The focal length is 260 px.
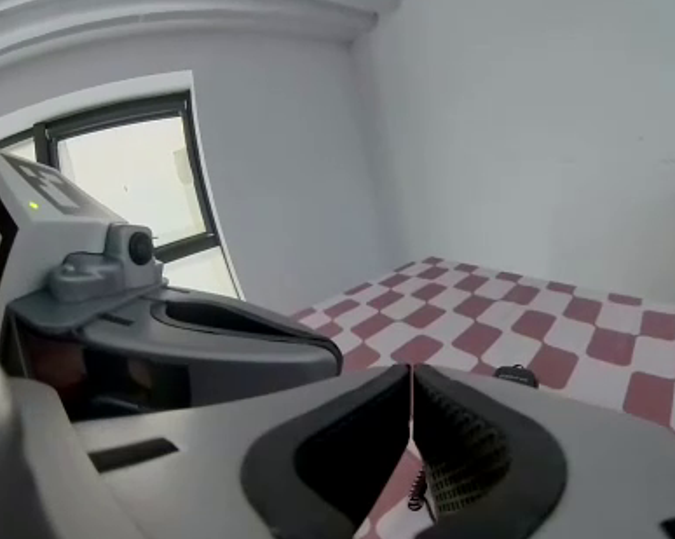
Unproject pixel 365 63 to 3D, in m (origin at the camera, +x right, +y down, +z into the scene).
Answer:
(0.109, -1.294, 1.374)

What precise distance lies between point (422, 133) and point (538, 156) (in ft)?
2.098

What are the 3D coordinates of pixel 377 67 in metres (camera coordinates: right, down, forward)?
(0.180, -1.217, 1.308)

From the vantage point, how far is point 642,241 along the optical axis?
0.534 meters

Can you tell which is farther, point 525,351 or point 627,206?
point 627,206

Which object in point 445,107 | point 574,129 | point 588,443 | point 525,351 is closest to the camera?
point 588,443

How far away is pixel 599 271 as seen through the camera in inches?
28.21

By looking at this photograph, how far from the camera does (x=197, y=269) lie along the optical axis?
1650mm

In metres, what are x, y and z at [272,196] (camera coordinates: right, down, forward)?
(-0.366, -0.394, 1.449)

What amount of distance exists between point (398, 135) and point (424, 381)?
5.127 ft

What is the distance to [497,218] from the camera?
41.30 inches

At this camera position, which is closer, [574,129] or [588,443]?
[588,443]

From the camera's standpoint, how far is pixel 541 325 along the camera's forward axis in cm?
37.7

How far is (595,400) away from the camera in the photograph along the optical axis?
0.216 meters

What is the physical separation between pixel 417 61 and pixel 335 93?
58.7 centimetres

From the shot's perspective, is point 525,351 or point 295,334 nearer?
point 295,334

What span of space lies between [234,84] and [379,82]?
32.66 inches

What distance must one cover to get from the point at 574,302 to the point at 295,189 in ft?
4.662

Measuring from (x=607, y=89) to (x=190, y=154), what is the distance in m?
2.035

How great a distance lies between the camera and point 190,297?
5.74 inches

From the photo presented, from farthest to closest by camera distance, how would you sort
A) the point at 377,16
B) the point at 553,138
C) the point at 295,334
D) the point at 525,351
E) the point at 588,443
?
the point at 377,16 > the point at 553,138 > the point at 525,351 > the point at 295,334 > the point at 588,443

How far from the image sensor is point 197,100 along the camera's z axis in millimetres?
1157

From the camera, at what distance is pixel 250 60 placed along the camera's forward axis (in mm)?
1205
